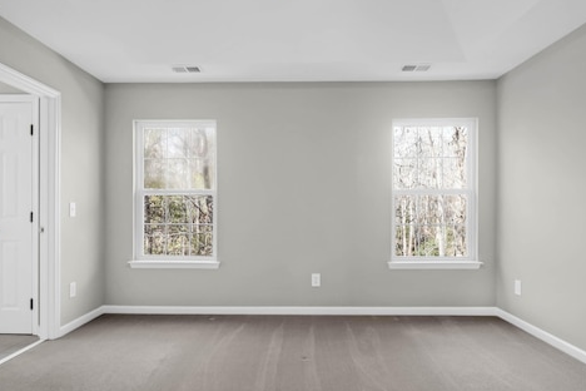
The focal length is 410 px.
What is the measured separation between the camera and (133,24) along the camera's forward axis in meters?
3.23

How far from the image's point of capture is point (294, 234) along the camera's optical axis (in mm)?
4332

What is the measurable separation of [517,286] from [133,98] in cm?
429

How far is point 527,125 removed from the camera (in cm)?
379

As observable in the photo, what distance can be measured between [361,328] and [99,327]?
245 centimetres

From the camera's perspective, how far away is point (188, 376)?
2.75m

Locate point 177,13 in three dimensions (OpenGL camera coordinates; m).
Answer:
(-0.89, 1.40, -3.24)

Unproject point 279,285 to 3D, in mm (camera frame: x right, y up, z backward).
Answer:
(-138, -941, -4317)

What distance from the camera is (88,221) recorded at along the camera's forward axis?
4.08 meters

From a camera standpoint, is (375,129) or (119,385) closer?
(119,385)

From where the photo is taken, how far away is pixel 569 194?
10.6 feet

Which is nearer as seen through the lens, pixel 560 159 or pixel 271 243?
pixel 560 159

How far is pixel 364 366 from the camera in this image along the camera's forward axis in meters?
2.91

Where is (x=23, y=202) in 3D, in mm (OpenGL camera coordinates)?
(-2335, -62, -3583)

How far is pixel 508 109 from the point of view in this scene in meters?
4.09

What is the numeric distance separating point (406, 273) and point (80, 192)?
3328 mm

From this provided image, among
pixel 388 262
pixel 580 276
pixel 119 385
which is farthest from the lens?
pixel 388 262

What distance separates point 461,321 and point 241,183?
103 inches

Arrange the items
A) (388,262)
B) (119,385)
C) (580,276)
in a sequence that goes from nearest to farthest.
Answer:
(119,385) < (580,276) < (388,262)

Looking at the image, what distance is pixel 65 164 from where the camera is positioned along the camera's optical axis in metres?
3.71

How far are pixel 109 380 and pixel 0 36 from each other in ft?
8.10

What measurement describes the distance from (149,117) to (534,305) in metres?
4.14

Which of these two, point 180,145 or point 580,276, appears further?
point 180,145
